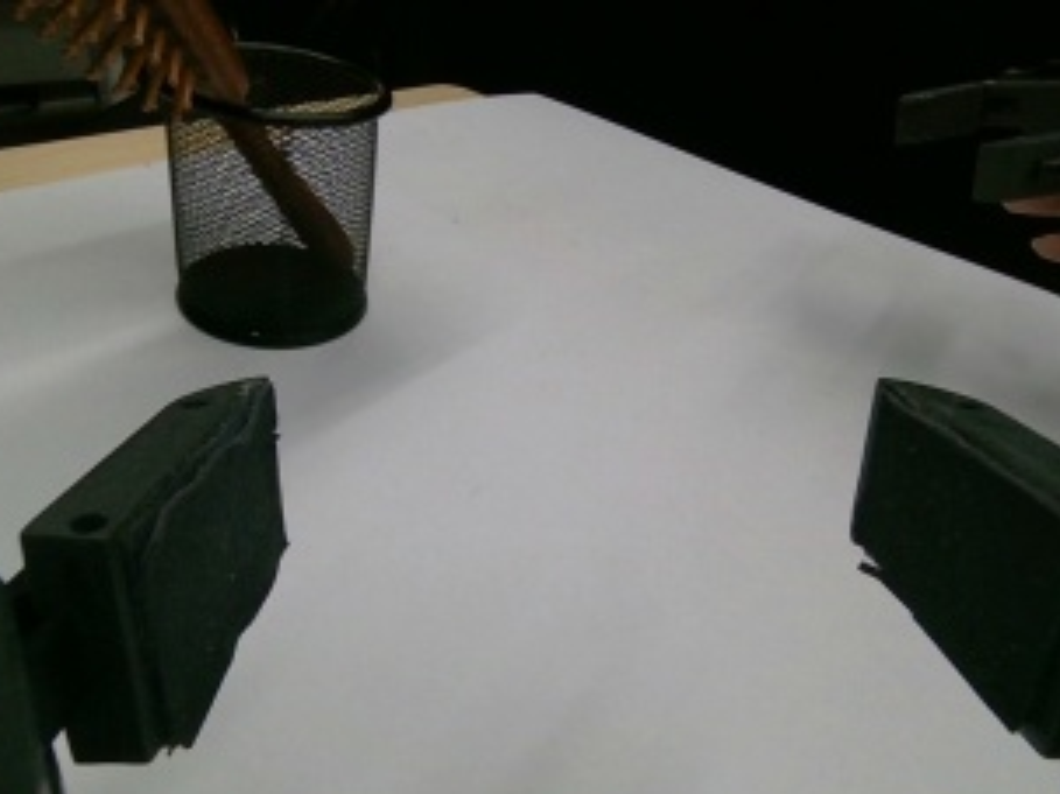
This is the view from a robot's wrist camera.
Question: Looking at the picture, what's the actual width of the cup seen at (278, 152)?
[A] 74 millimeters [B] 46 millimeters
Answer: A

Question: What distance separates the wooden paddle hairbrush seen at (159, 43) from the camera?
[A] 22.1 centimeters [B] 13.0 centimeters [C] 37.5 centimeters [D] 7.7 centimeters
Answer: A

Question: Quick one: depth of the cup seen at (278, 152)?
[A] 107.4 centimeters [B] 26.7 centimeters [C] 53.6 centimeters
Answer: B

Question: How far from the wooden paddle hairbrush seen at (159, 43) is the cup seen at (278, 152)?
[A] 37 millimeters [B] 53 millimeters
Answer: B

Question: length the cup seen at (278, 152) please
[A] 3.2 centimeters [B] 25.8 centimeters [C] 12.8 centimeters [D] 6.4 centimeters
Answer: C

